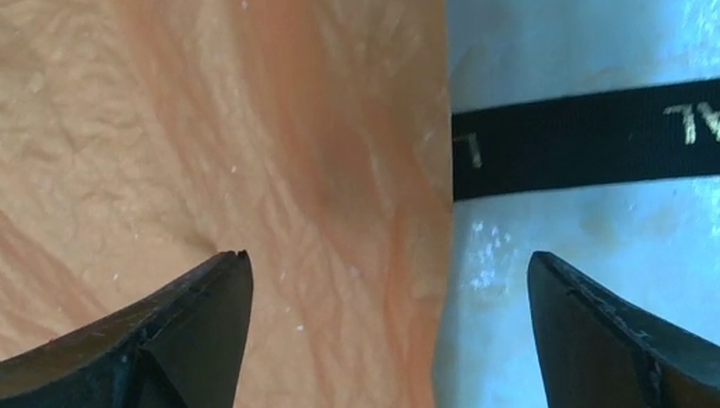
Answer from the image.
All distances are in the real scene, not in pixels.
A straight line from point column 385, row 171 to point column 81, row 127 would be 4 inches long.
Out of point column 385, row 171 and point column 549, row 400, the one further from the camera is point column 385, row 171.
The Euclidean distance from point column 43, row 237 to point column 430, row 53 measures 6 inches.
